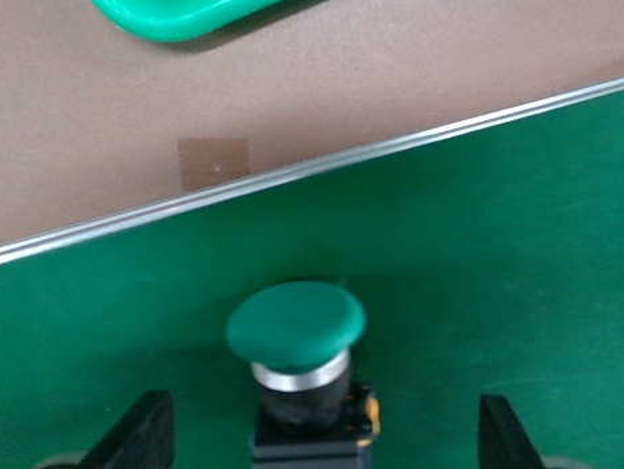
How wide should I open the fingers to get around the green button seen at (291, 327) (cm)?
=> Looks like 3.9 centimetres.
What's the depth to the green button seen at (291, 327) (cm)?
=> I'd say 14.4 centimetres.
